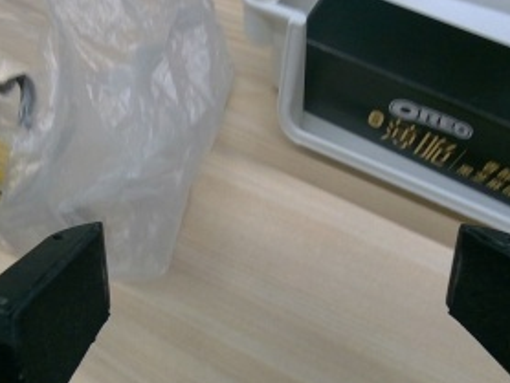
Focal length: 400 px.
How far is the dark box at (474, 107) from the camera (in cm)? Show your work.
Actual span ≈ 6.8 cm
Edges: (450, 174), (498, 44)
Span in pixels = √((498 - 450)² + (174 - 44)²) = 139 px
Depth = focal length × actual span / span in pixels = 400 × 6.8 / 139 = 19.6 cm
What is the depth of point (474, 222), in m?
0.219
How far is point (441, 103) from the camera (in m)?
0.191
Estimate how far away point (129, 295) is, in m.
0.207
